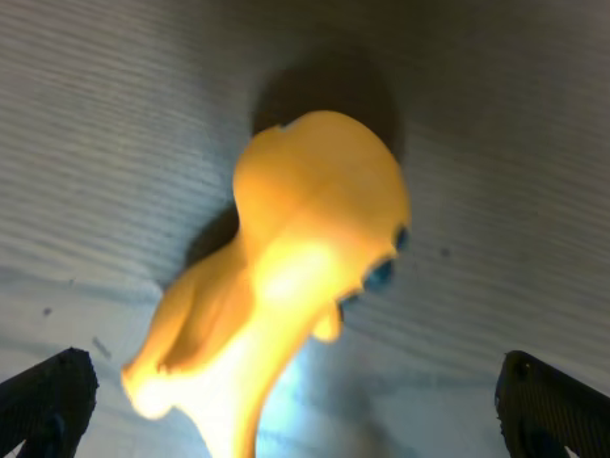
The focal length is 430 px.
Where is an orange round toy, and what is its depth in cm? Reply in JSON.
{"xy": [319, 188], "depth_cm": 13.6}
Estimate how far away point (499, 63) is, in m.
0.179
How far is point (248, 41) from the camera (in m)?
0.181
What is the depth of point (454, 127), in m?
0.187
